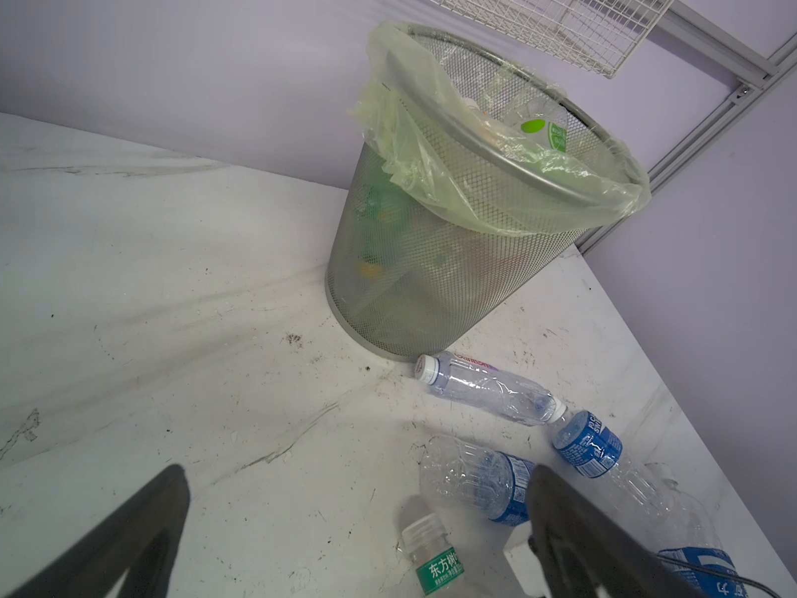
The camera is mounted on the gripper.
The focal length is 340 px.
The tea bottle seen at (432, 562) right of the gripper? Reply YES or NO.

YES

In the image seen by the wrist camera, must the arm shift upward or downward to aim at the tea bottle seen at (432, 562)?

down

From the fingertips, how far forward (along the gripper axis) is the bin seen at (435, 289)?

~239 mm

